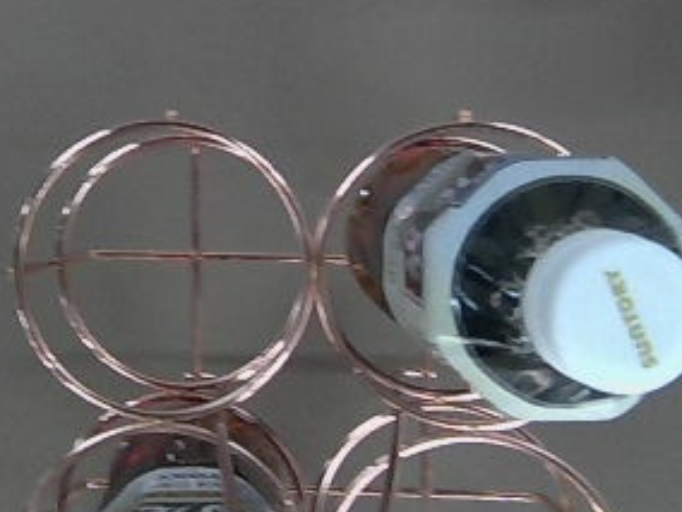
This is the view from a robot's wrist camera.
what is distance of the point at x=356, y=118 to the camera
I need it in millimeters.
495 mm.
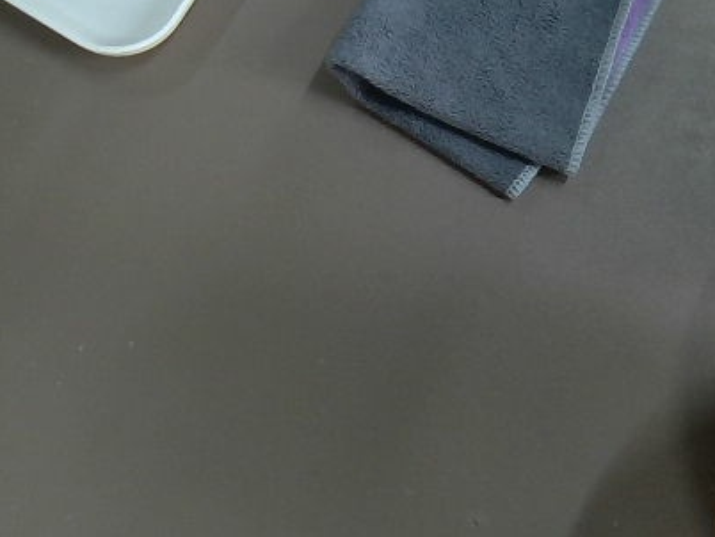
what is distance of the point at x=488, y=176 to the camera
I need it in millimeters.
389 mm.
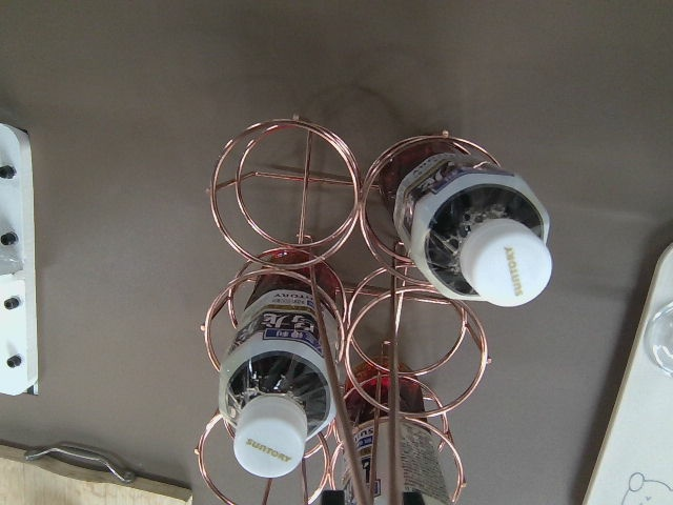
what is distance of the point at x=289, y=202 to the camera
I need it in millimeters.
406 mm.
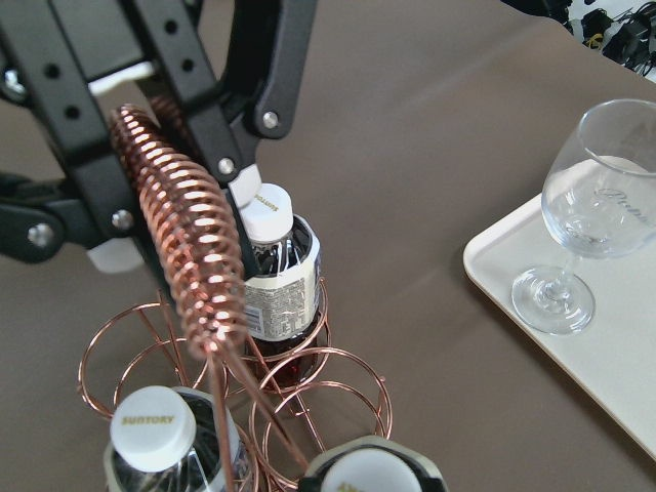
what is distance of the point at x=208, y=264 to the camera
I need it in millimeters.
113 mm.
